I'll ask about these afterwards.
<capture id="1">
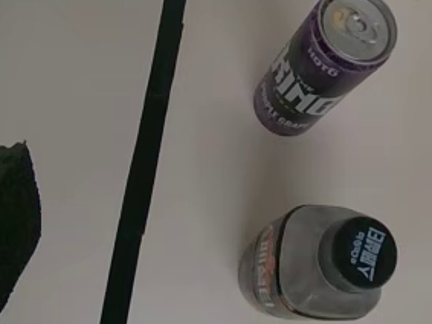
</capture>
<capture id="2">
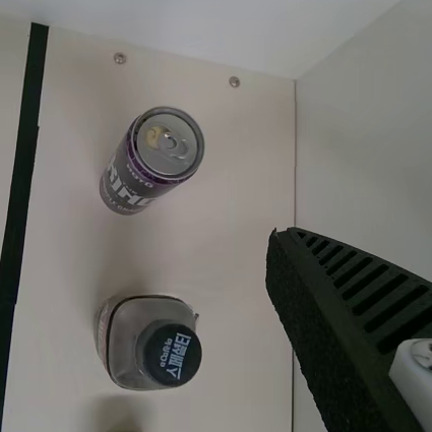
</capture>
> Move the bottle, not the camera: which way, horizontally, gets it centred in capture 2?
right
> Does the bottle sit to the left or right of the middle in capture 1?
right
